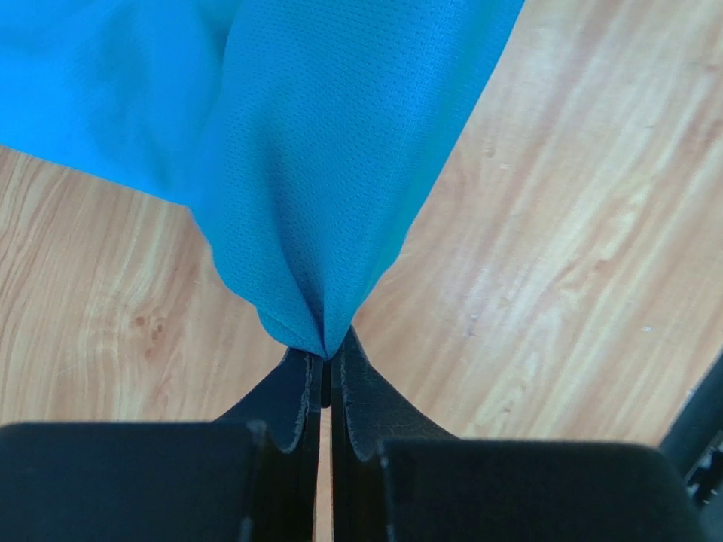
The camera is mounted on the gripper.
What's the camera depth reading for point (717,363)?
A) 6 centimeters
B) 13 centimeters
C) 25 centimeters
C
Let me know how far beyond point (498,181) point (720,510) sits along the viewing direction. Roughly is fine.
4 centimeters.
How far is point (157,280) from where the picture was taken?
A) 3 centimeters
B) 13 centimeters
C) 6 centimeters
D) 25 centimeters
D
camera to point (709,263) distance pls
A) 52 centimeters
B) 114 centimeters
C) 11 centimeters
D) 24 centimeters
D
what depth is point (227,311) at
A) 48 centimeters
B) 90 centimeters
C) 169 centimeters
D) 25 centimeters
D
